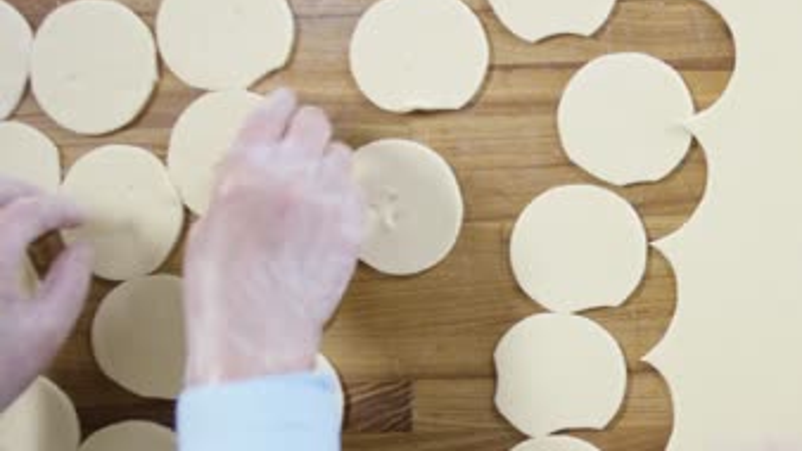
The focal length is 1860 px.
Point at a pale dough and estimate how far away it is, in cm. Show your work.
Position in the image: (418, 53)
Edge pixels: (352, 55), (487, 51)
Size in pixels = √((487 - 352)² + (55 - 51)²) = 135 px
Real size ≈ 7.8 cm
Depth = focal length · real size / size in pixels = 1860 · 7.8 / 135 = 107.5 cm
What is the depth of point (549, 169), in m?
1.078
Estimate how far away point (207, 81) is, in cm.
107.2
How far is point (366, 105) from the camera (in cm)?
107.5
